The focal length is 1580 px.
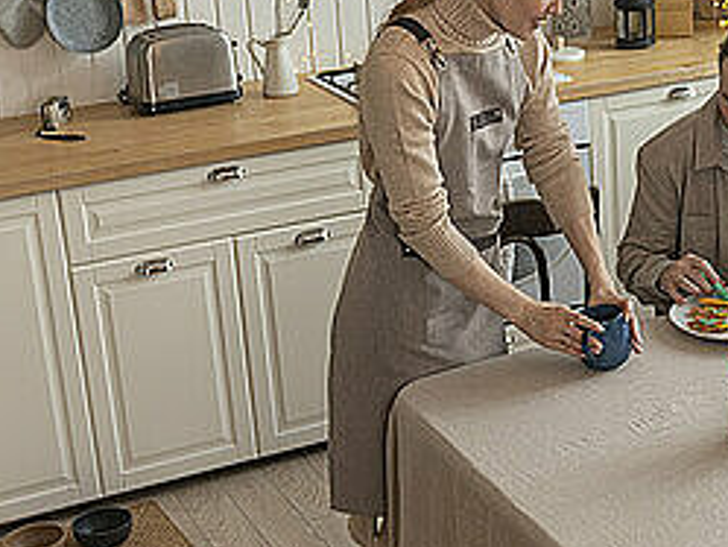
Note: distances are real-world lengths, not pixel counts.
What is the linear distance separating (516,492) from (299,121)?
6.20ft

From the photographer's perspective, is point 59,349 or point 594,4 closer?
point 59,349

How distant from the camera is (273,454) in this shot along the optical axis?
162 inches

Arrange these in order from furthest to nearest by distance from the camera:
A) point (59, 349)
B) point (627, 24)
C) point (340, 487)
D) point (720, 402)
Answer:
point (627, 24) > point (59, 349) > point (340, 487) > point (720, 402)

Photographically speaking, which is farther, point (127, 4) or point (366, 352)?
point (127, 4)

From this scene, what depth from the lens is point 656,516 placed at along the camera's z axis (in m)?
2.15

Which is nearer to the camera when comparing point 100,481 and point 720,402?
point 720,402

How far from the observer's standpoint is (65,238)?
375cm

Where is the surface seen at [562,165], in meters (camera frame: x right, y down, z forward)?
(0.37, -0.20, 2.92)

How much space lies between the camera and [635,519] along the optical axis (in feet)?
7.06

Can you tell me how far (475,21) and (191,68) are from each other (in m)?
1.58

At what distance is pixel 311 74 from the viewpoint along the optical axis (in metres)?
4.47

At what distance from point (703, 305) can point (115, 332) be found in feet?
5.29

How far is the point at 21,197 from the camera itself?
3.67 m

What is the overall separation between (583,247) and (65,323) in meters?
1.39

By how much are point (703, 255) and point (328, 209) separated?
1.20 m

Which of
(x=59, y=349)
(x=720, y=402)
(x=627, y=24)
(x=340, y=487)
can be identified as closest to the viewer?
(x=720, y=402)

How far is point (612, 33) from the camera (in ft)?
15.6

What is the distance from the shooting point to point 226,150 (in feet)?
12.4

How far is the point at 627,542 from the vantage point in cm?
210

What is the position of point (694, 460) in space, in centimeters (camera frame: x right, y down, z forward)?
(48, 27, 229)

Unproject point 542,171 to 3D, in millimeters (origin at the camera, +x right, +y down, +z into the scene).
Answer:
(332, -191, 2937)

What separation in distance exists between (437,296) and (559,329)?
306 millimetres
